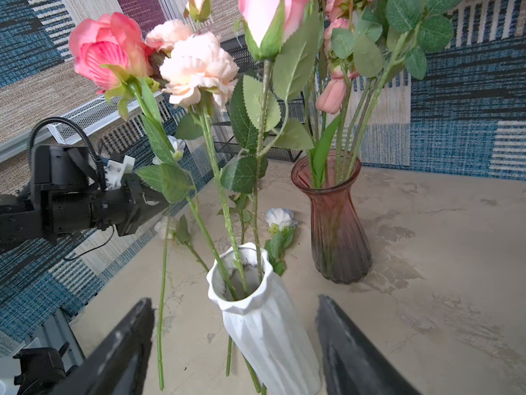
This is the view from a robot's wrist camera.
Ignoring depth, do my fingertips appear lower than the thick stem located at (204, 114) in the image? Yes.
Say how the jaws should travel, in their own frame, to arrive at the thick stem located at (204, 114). Move 2.8 cm left, 2.8 cm up and 18.4 cm forward.
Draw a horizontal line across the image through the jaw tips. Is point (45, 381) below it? Yes.
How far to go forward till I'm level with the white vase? Close to 8.8 cm.
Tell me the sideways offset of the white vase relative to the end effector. Should be 3.1 cm right.
